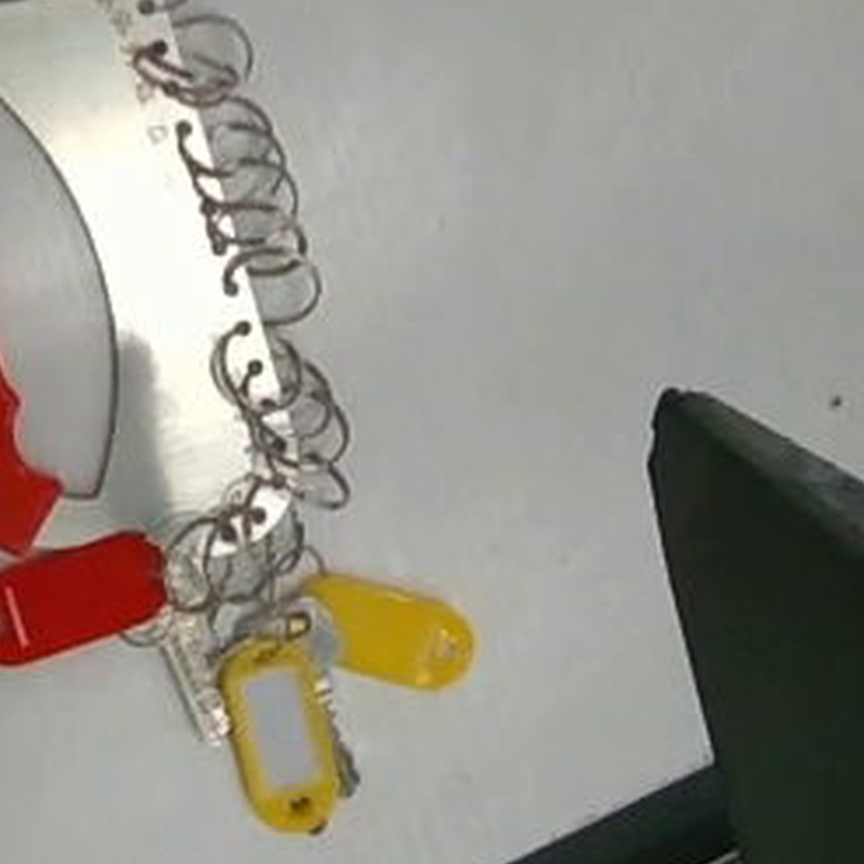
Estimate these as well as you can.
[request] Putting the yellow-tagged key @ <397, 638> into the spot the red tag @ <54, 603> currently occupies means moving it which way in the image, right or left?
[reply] Left
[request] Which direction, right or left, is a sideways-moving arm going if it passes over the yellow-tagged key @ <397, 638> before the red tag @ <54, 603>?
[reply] Left
